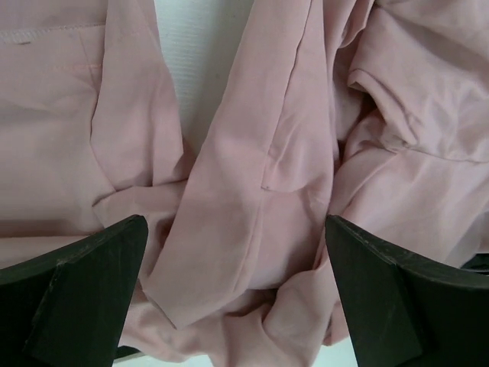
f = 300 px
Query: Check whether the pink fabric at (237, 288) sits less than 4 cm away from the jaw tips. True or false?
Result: false
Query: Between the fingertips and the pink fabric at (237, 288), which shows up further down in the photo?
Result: the pink fabric at (237, 288)
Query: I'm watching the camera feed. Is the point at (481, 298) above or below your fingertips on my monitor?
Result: below
